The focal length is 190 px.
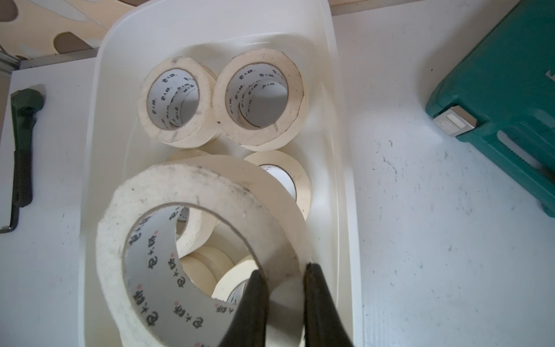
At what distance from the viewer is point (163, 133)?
25.8 cm

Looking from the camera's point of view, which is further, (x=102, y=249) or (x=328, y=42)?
(x=328, y=42)

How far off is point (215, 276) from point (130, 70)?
0.319 m

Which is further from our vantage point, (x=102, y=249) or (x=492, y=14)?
(x=492, y=14)

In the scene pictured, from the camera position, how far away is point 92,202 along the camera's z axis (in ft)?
0.846

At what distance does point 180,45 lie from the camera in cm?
31.8

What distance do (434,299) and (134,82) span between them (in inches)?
20.41

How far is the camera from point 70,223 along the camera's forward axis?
0.355 m

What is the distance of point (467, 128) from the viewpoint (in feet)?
0.733

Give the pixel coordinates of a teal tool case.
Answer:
(511, 89)

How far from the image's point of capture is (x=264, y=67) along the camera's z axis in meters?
0.246

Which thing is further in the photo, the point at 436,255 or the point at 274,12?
the point at 274,12

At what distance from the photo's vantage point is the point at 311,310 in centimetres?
6.9

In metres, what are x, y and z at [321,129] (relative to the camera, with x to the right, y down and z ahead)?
(0.061, -0.056, 0.289)

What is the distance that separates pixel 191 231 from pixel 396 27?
391mm

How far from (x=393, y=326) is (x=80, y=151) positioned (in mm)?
583

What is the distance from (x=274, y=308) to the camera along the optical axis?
8.2 cm

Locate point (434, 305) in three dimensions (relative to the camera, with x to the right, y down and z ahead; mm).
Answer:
(192, 156, 241)
